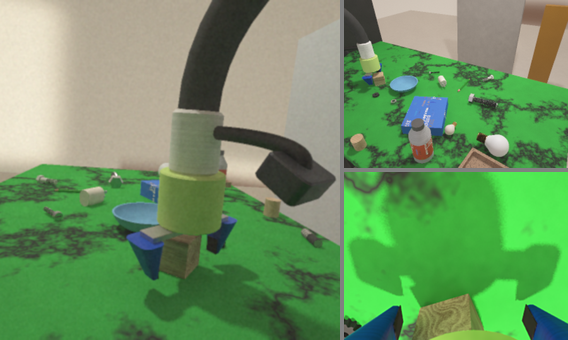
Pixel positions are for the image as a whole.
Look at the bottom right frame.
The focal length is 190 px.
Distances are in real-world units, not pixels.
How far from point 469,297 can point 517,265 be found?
4.3cm

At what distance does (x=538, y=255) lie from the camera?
0.445 feet

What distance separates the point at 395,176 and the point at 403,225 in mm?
29

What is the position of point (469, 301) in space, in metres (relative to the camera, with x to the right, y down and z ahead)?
(0.010, 0.035, 0.143)

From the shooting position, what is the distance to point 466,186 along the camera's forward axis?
117 mm

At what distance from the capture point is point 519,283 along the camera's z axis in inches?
5.74

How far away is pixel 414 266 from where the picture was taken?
0.140m

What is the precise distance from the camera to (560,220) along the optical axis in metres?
0.125

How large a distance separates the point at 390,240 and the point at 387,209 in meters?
0.021

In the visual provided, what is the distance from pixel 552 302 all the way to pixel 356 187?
0.534 ft

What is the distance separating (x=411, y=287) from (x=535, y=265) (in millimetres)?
94

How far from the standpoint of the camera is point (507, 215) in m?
0.124

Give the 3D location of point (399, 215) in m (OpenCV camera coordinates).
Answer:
(-0.037, -0.026, 0.124)

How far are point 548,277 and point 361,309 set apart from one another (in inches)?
6.03

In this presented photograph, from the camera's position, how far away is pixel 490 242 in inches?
5.19

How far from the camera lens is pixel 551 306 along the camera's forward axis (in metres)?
0.155

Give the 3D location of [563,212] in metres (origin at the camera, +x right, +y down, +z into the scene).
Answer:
(0.067, -0.027, 0.123)

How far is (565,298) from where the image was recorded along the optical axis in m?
0.152
